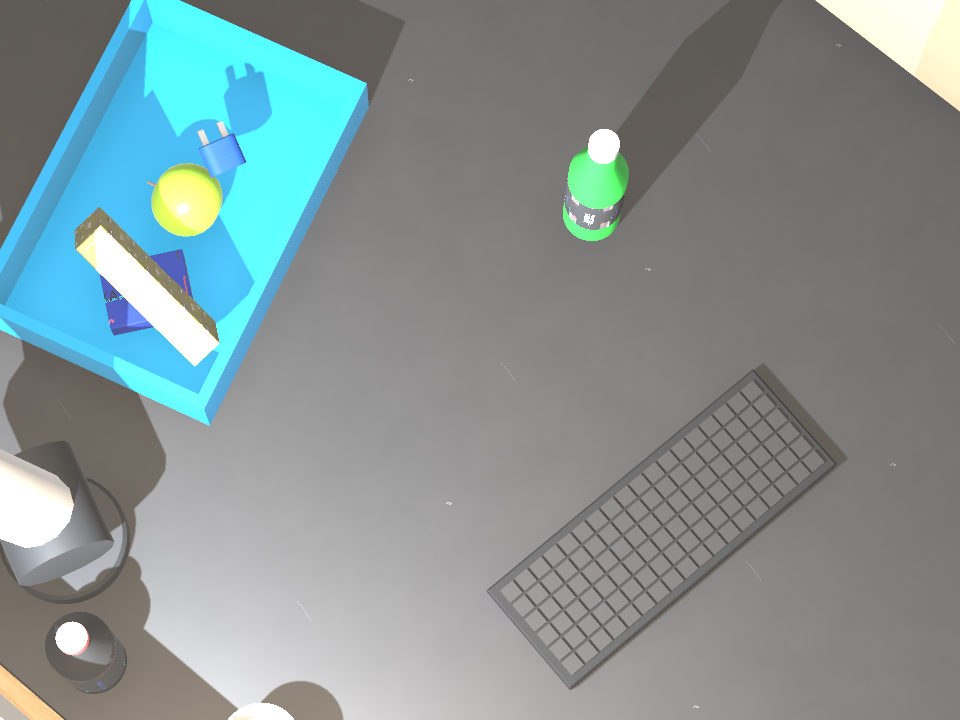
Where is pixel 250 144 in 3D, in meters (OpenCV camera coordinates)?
(-0.241, -0.227, 2.851)

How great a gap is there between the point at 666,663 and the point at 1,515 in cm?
72.2

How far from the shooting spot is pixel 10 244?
274.6 cm

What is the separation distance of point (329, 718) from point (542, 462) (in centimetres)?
33.8

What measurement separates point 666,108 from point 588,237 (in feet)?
0.56

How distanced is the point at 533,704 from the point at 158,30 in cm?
81.6

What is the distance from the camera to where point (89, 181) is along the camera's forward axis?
2.84 m

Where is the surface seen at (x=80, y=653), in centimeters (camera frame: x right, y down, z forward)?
(-37.8, 27.8, 256.9)

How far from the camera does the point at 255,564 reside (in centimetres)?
274.7

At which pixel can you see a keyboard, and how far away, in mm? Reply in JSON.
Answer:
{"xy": [661, 529], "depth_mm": 2744}

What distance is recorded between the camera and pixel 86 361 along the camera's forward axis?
9.022ft

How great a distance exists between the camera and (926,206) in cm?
284.8

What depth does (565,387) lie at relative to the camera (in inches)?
110.07

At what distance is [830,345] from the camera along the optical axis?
9.220 ft

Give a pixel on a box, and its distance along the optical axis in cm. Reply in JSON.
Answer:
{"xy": [146, 286], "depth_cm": 267.5}

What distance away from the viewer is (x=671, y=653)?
8.962ft
